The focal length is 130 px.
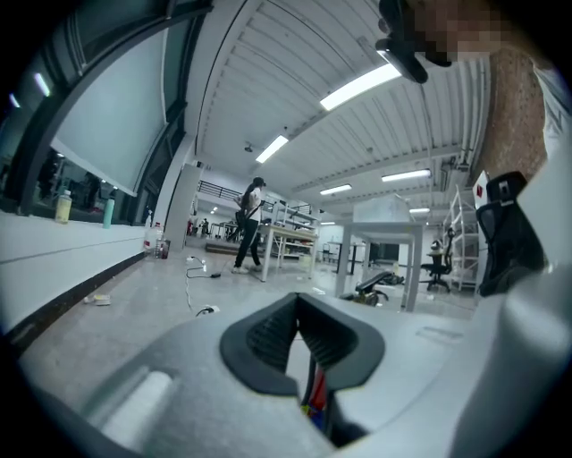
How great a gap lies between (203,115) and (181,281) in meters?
2.832

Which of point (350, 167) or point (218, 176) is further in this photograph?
point (218, 176)

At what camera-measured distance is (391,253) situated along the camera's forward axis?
7.167 metres

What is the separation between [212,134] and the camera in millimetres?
2534

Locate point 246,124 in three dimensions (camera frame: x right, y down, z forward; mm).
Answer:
(-914, -2078, 2278)

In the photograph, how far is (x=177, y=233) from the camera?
83.32 inches

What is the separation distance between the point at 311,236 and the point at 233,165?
3.432 meters

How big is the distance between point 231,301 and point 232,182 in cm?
527.1

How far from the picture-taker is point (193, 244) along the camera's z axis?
119.38 inches

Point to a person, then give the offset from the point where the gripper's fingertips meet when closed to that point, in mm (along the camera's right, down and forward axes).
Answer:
[248, 223], offset (-590, -111, 1694)

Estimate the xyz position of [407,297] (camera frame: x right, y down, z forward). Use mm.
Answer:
(1151, 699, 1010)

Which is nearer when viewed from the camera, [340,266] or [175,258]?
[340,266]

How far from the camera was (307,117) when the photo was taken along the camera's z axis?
6.585 feet

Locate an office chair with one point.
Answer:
(438, 268)

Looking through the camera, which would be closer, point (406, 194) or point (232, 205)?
point (406, 194)

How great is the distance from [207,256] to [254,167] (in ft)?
9.423

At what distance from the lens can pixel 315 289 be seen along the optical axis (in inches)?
63.11

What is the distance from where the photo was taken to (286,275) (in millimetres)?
2107

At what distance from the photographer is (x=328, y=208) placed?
16.484 feet
